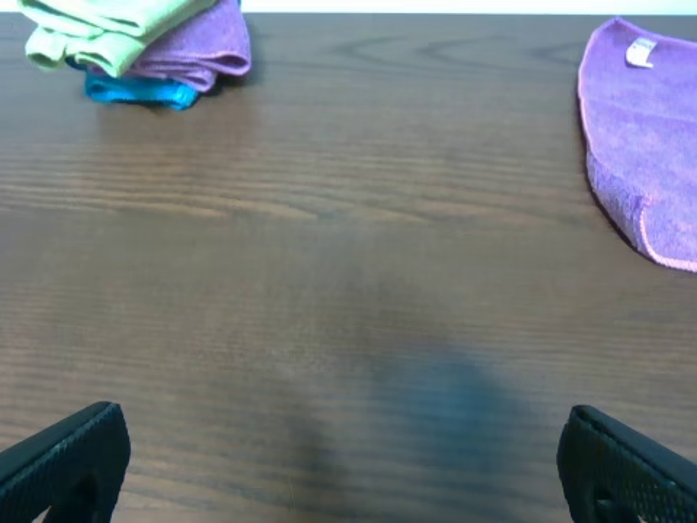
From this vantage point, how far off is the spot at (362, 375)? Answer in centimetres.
23.9 cm
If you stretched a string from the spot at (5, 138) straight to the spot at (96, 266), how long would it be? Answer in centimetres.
19.2 cm
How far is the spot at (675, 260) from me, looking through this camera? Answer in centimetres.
28.7 cm
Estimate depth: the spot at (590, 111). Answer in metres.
0.402 m
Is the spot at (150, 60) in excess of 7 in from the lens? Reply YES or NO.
YES
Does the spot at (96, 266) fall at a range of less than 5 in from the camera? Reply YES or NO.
NO
